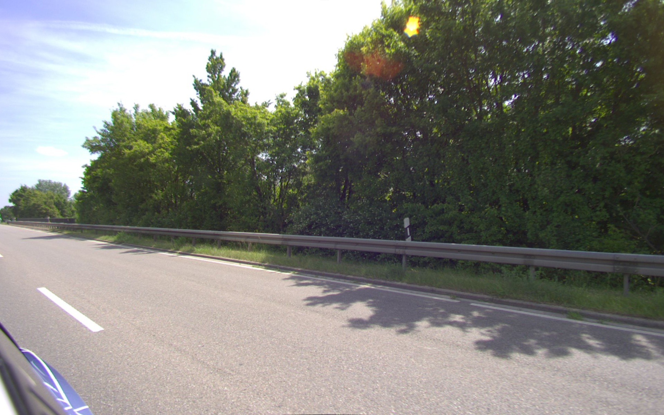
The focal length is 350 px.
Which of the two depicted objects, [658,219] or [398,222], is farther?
[398,222]

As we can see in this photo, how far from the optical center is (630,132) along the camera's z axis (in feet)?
25.4

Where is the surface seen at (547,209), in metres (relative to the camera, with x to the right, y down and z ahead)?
(5.44, 0.07, 8.52)

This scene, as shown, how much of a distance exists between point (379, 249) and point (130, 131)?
80.1ft

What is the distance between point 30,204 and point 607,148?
9450 centimetres

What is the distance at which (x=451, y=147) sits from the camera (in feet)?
32.4

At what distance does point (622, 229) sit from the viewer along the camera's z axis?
23.9 ft

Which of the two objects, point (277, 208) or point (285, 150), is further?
point (277, 208)

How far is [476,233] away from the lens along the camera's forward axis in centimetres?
919

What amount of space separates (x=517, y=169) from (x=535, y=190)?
81 centimetres

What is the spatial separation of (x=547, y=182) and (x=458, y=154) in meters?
2.28

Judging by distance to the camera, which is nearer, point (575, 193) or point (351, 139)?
point (575, 193)

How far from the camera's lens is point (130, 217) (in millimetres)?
26472

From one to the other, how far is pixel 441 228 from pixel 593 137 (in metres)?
4.10

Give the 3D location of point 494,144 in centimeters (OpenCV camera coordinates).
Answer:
(437, -158, 902)

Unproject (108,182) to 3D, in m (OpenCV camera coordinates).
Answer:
(-19.95, -2.10, 31.46)

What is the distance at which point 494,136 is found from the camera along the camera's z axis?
357 inches

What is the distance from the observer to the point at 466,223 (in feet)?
30.6

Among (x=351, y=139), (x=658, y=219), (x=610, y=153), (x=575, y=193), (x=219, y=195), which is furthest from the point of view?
(x=219, y=195)

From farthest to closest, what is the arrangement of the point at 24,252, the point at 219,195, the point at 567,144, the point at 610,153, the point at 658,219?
the point at 219,195 > the point at 24,252 > the point at 567,144 > the point at 610,153 > the point at 658,219

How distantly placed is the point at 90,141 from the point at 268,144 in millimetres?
16881

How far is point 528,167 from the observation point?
8.77 meters

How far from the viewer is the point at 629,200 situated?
862 centimetres
